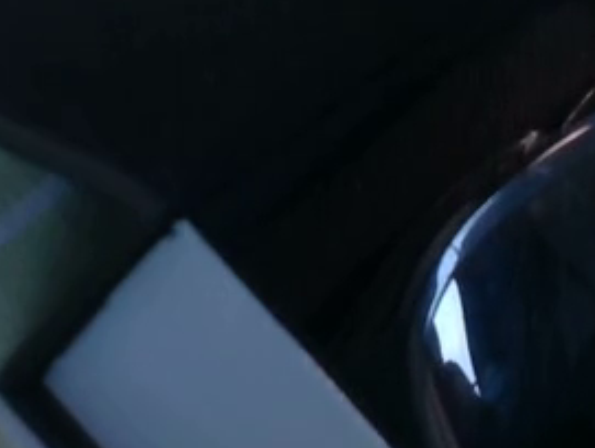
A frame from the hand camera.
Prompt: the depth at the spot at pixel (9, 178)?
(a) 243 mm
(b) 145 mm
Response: b

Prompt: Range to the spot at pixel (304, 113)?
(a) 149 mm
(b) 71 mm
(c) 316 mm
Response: a

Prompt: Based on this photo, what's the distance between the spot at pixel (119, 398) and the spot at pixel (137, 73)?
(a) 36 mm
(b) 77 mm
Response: a

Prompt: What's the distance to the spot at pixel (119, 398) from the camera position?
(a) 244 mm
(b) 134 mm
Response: b

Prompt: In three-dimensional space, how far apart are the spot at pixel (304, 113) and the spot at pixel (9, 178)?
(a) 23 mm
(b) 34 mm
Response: b

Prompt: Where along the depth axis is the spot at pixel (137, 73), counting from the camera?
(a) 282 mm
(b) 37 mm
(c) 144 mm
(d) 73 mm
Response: c

